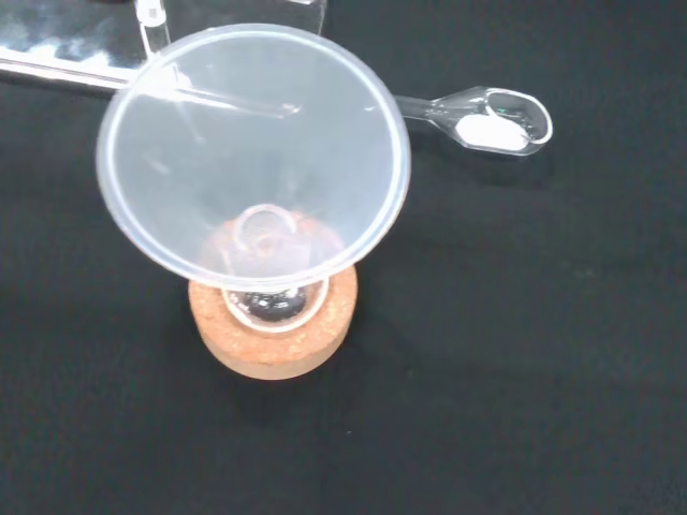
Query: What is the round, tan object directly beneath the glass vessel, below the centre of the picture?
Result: A cork ring.
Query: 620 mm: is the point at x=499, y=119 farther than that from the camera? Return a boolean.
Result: False
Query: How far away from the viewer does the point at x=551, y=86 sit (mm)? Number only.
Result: 412
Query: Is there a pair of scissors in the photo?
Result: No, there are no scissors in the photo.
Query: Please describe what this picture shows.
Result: The picture shows a translucent funnel above a round glass vessel on a cork ring, with a clear scoop-like piece holding white material to the right and a clear object at the upper left, all on a dark surface.
